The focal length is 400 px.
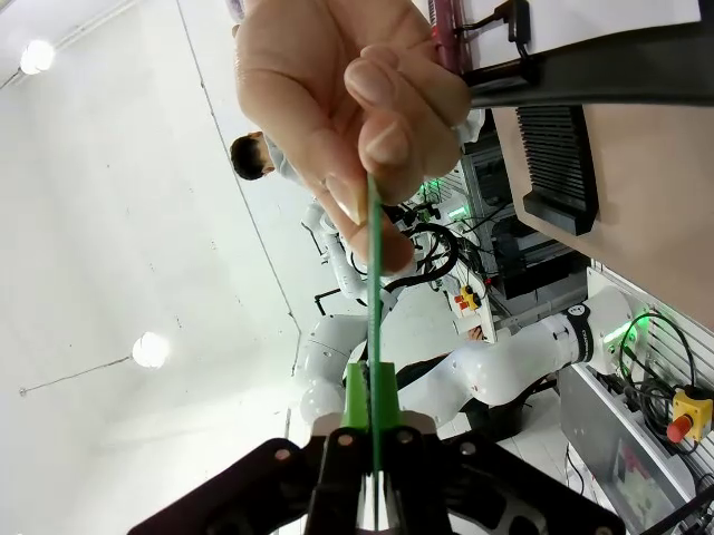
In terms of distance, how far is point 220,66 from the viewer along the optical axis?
4.227 metres

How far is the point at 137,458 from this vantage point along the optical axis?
3.799 metres

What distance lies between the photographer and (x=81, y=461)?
3.922 metres

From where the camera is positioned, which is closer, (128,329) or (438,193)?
(438,193)

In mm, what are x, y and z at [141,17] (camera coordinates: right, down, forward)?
(-2678, -3192, 3680)

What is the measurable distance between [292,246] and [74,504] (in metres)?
4.301

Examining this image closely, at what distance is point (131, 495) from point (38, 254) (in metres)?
3.218

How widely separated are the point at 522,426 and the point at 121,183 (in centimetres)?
509.6

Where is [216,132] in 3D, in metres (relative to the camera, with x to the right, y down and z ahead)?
(-1.733, -1.767, 4.491)

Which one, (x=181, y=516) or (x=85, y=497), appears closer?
(x=181, y=516)

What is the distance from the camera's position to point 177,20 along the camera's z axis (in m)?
3.845

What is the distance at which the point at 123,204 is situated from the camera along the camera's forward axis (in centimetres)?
444.4

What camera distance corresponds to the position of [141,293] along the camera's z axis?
4.896m

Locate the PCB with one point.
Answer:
(374, 280)

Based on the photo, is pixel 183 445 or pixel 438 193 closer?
pixel 438 193

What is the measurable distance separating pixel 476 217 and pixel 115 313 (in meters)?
5.082

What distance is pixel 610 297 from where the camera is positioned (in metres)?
0.738

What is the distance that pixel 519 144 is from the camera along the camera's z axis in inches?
27.35
